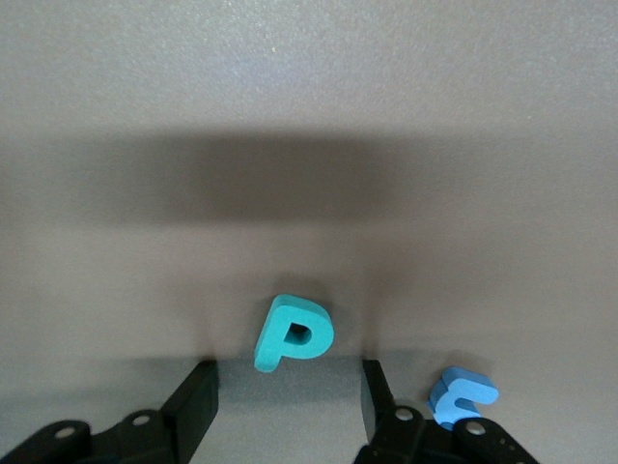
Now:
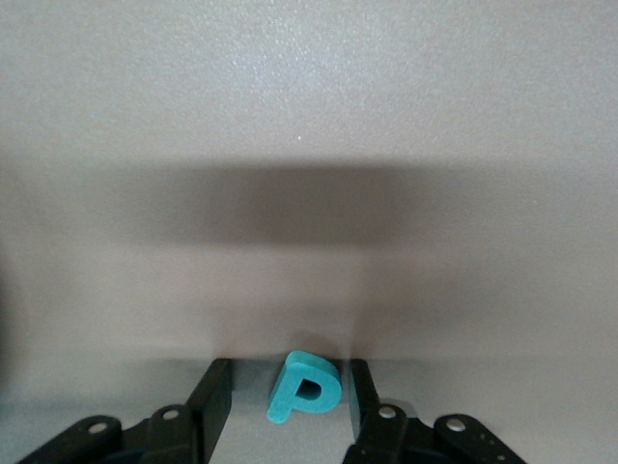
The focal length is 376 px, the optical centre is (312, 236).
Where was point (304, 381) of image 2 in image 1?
[293, 325]
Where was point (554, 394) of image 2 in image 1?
[545, 322]
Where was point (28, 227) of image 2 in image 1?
out of view
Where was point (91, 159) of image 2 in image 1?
[27, 83]
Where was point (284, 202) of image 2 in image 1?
[260, 127]
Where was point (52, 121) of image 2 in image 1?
out of view
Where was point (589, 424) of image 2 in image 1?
[577, 349]
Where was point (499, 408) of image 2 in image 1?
[492, 340]
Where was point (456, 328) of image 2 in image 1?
[448, 259]
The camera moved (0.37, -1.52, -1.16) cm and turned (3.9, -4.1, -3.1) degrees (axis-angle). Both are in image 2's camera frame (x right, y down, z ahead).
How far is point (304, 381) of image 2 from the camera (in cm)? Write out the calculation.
Match in image 1: (293, 325)
Lens distortion: small
With the camera's turn undone = (293, 325) rotated by (-3.9, 4.1, 3.1) degrees = (314, 352)
Shift in y = 352 - 381 = -29 px
Pixels from centre = 352 - 236 = 116 px
Depth = (focal length * move down - pixels from centre * move ahead) / shift = (376 * (-1.52) - 116 * (-1.16)) / (-29) = (-571.52 - (-134.56)) / (-29) = -436.96 / (-29) = 15.1 cm
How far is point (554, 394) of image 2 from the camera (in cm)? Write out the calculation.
Match in image 1: (545, 322)
Lens distortion: small
With the camera's turn undone = (545, 322) rotated by (-3.9, 4.1, 3.1) degrees = (583, 369)
Shift in x = 583 - 554 = 29 px
Pixels from centre = 583 - 312 = 271 px
Depth = (focal length * move right - pixels from centre * move ahead) / shift = (376 * 0.37 - 271 * (-1.16)) / 29 = (139.12 - (-314.36)) / 29 = 453.48 / 29 = 15.6 cm
